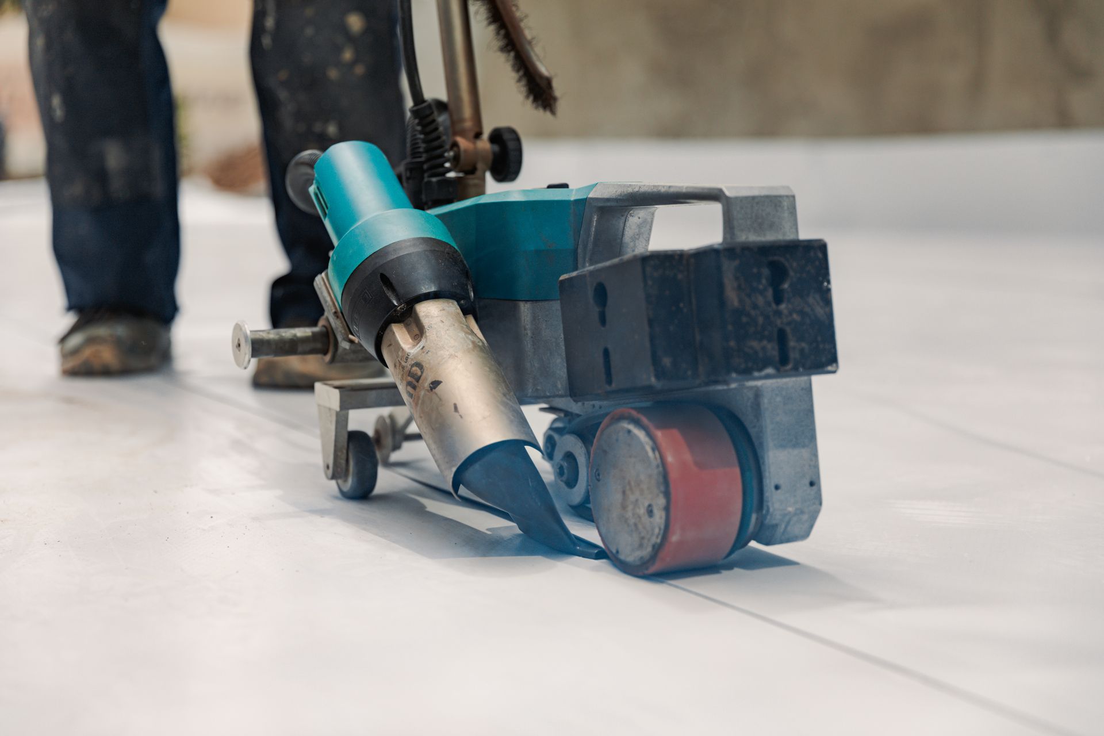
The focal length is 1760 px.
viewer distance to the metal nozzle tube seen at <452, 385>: 107.5 cm.
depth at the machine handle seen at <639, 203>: 109.7 cm.
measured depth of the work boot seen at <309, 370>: 173.6 cm.
